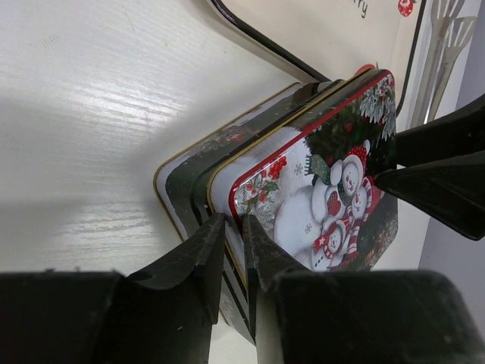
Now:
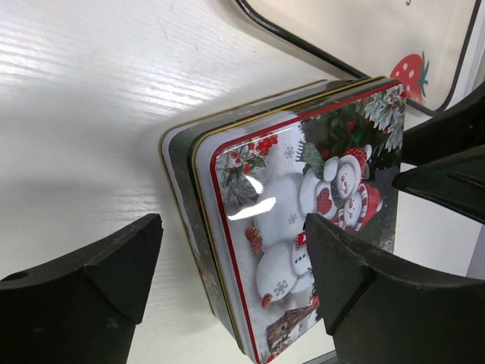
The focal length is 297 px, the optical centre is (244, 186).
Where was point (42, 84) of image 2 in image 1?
out of view
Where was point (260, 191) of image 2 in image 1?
moved
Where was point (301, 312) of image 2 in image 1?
hidden
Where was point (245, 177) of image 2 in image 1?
moved
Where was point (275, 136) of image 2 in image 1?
moved
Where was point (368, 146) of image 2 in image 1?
moved
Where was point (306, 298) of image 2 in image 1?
hidden
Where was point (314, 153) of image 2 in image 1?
moved
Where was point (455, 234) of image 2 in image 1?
[406, 233]
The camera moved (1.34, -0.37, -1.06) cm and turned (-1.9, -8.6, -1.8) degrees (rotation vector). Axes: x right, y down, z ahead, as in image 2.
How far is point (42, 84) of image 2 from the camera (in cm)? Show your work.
Match in image 1: out of view, so can't triangulate
Depth ≈ 15.0 cm
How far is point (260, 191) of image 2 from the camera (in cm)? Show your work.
Match in image 1: it moved, so can't triangulate
Depth ≈ 16.0 cm
